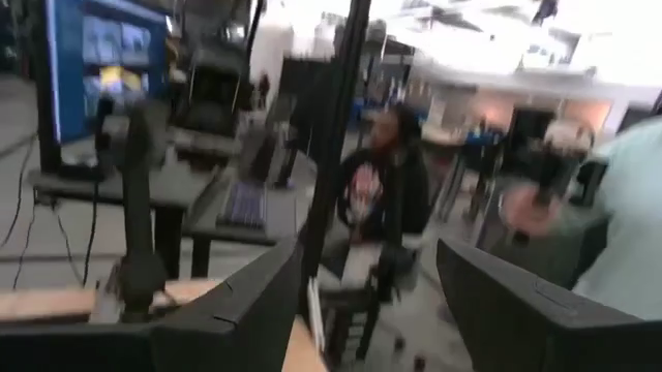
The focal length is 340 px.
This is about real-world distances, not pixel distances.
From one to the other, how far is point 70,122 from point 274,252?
109.5cm

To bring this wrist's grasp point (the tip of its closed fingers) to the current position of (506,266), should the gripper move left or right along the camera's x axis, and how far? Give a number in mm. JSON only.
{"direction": "right", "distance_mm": 31}

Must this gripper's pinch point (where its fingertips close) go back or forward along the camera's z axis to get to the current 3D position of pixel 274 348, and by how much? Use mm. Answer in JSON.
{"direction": "back", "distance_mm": 31}

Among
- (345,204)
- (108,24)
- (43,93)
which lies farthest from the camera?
(345,204)

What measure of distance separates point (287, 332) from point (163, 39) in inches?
64.77

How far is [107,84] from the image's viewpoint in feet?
3.43

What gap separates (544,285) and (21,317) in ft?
2.95

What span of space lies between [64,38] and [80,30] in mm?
68

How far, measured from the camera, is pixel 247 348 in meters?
0.06

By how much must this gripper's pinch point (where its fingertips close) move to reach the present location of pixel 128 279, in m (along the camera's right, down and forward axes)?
(-0.399, 0.152, 0.520)

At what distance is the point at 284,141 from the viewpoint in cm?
34.9

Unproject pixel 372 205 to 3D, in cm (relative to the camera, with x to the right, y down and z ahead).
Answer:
(19.0, 7.6, 163.3)

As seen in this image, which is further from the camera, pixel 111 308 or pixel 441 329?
pixel 441 329

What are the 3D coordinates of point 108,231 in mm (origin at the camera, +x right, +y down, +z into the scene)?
(-1722, 325, 2534)

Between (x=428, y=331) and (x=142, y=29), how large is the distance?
2.23 meters

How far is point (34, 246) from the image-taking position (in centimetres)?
218.3

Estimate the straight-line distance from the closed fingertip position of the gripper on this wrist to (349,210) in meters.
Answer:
1.63

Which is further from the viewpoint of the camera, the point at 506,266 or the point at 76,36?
the point at 76,36

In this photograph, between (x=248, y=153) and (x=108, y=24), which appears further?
(x=108, y=24)

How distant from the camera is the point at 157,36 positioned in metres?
1.35

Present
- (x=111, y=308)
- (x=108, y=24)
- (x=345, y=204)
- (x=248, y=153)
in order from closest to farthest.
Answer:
(x=248, y=153), (x=111, y=308), (x=108, y=24), (x=345, y=204)

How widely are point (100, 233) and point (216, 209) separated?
193.7 cm

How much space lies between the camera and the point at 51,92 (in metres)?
0.82

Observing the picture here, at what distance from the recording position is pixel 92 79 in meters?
0.97

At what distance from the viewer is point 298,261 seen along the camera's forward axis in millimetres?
101

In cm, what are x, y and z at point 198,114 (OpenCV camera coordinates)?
(-13.2, -7.3, 32.5)

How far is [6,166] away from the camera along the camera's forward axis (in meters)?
3.11
